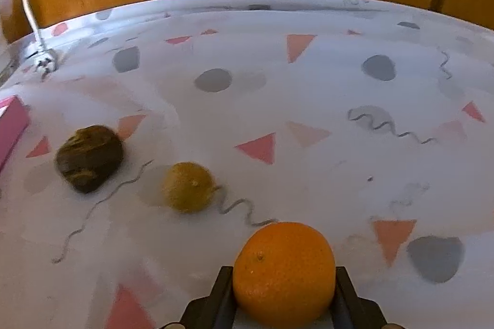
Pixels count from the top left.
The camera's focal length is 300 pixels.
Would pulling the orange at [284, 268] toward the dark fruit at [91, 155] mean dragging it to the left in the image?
yes
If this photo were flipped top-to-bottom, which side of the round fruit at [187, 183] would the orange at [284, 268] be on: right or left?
right
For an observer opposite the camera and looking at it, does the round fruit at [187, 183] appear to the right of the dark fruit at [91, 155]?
no
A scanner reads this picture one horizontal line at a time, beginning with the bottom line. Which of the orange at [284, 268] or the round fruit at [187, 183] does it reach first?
the orange
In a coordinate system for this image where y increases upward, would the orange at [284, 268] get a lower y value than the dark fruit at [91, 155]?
yes
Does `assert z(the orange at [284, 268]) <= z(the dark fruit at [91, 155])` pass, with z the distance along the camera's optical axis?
yes
